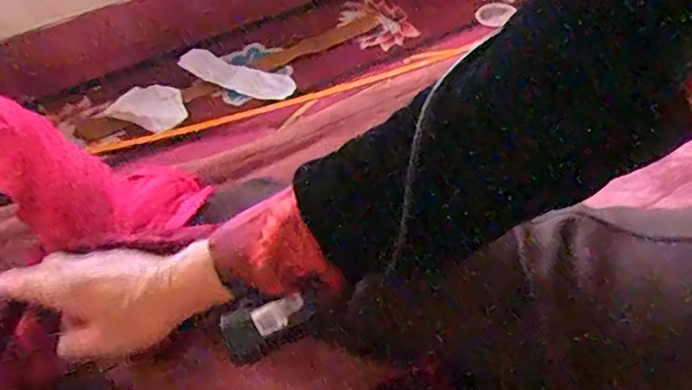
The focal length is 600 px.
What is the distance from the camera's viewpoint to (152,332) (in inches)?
17.27

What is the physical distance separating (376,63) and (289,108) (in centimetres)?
19.7

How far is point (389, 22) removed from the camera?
3.190 feet

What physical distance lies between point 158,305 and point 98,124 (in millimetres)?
480

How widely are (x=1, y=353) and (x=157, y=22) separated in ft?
1.772

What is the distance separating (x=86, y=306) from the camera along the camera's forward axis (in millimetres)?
445

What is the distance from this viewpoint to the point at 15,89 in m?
0.855

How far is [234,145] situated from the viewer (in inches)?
30.12

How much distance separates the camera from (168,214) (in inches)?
22.50

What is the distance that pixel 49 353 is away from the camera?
45.2cm

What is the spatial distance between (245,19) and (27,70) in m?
0.318

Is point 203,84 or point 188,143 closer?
point 188,143

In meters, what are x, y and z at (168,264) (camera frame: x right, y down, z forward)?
(-0.130, 0.051, 0.448)

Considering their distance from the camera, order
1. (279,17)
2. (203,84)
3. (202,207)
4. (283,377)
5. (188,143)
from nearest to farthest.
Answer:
1. (283,377)
2. (202,207)
3. (188,143)
4. (203,84)
5. (279,17)

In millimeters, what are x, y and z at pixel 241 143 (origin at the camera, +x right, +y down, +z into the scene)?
(-132, -64, 768)

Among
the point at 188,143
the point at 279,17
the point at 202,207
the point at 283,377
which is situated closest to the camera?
the point at 283,377

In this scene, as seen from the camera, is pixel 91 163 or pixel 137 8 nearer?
pixel 91 163

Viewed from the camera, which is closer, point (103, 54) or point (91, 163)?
point (91, 163)

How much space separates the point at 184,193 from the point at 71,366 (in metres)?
0.204

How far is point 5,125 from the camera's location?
1.879 ft

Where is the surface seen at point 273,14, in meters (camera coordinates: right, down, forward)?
(-0.116, -0.293, 0.986)

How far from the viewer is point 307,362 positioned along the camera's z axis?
44.0 cm

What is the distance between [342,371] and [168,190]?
26.4 centimetres
